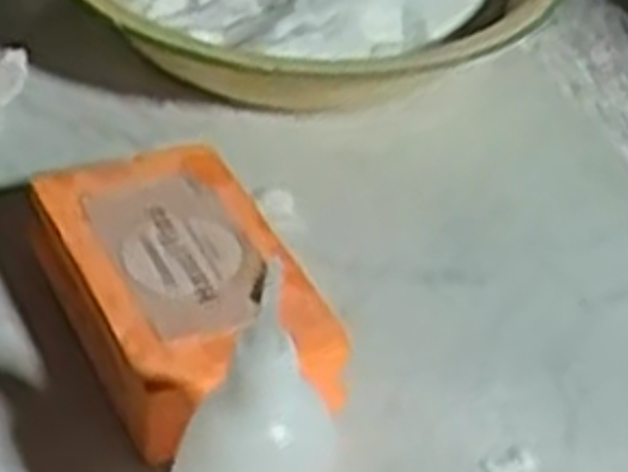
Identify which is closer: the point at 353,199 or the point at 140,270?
the point at 140,270

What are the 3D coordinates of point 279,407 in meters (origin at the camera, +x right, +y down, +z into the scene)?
(-0.008, 0.038, 0.355)

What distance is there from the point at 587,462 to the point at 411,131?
0.518ft

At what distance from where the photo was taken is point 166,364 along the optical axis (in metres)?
0.411

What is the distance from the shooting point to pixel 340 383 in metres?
0.434

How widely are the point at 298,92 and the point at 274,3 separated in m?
0.032

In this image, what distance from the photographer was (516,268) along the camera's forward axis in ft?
1.638

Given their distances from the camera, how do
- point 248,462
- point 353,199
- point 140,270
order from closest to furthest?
point 248,462, point 140,270, point 353,199

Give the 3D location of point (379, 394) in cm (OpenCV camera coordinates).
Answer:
(1.8, 4.5, 44.8)

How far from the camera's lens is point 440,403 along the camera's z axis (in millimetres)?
449

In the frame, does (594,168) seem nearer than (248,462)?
No

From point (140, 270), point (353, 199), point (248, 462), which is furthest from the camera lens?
point (353, 199)

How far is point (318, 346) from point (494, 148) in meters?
0.143

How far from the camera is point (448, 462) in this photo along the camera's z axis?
43.2 cm

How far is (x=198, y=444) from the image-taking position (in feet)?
1.183

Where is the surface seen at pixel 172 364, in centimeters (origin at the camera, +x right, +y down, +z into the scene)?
(-3.7, 3.3, 41.1)

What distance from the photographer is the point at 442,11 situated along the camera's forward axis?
0.547m

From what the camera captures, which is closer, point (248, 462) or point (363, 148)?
point (248, 462)

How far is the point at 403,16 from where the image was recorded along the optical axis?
1.782 ft

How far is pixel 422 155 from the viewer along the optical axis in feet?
1.780

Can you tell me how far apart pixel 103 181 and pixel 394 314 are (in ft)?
0.315

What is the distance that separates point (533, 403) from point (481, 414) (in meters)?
0.016

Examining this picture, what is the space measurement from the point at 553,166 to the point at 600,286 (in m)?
0.063
